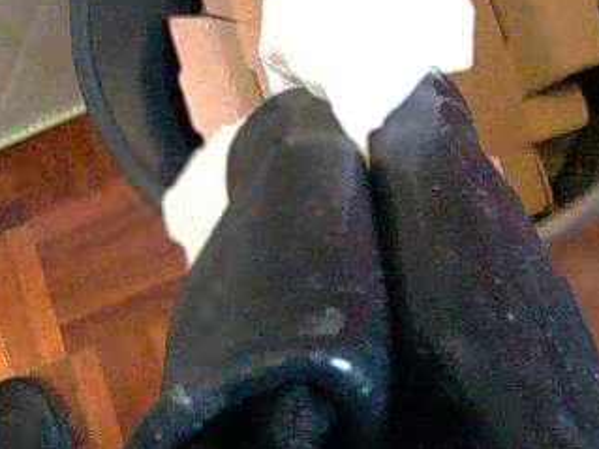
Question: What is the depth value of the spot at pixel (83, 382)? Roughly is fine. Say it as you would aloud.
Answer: sixty-four centimetres

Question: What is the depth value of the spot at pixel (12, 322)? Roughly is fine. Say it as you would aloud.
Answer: sixty-six centimetres

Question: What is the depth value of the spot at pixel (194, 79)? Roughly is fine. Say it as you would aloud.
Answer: forty-four centimetres

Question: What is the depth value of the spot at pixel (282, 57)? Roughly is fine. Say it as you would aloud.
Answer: nine centimetres

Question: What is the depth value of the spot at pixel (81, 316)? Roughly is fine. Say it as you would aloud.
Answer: sixty-five centimetres

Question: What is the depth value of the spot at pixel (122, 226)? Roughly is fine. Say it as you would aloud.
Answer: sixty-six centimetres

